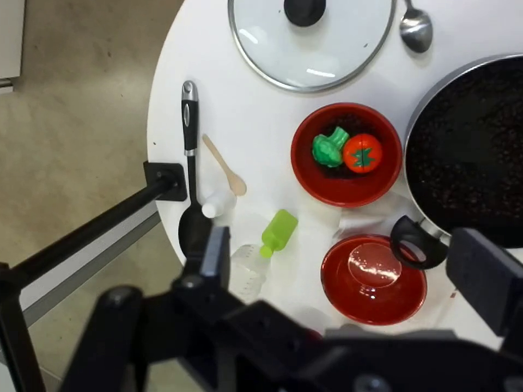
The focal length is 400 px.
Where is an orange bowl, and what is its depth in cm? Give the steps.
Pixel: (349, 195)
Endpoints: (290, 155), (401, 155)
Apparent span = 401 - 290 = 111 px
Real span ~ 16.6 cm
Distance = focal length * real span / apparent span = 400 * 16.6 / 111 = 59.8 cm
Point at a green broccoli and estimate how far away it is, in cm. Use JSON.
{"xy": [328, 149], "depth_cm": 61.1}
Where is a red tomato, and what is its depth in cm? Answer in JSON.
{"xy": [362, 152], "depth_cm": 58.6}
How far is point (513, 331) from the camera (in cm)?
9.1
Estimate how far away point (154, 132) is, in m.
0.759
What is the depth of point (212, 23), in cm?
64.9
